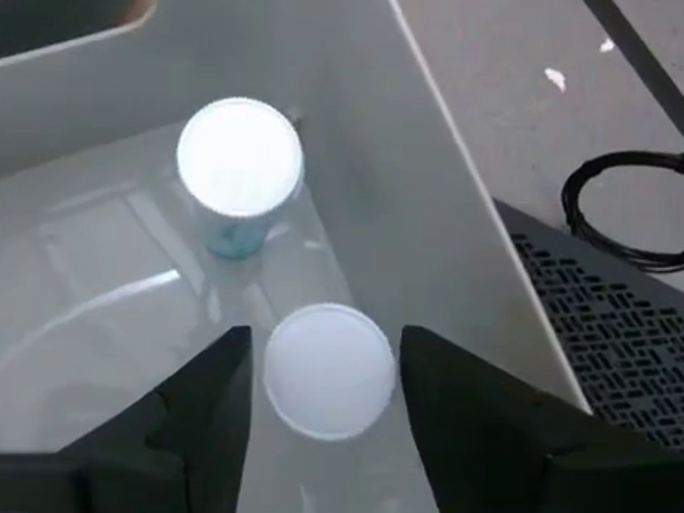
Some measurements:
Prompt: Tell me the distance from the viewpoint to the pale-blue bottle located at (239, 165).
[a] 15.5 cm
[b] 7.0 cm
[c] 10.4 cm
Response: [c]

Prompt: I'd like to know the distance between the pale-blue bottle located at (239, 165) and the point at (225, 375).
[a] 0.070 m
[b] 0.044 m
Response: [b]

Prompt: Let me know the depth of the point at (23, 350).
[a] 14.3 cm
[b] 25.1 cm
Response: [a]

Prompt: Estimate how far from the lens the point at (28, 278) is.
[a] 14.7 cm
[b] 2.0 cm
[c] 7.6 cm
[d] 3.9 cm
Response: [a]

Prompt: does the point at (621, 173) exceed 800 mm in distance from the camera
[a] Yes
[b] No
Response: [a]

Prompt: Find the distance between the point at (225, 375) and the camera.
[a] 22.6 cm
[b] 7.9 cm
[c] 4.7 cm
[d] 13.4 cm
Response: [b]

